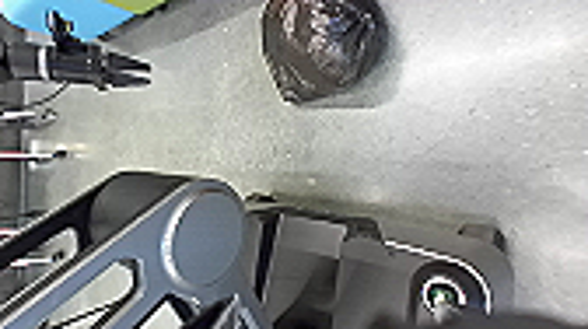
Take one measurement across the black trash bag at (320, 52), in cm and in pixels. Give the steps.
True size ~ 31.2 cm
Opposite edges: (264, 52), (383, 52)
Apparent size = 383 - 264 = 119 px
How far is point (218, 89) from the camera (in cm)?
117.3
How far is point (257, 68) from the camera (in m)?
1.059
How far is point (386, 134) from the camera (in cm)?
78.8
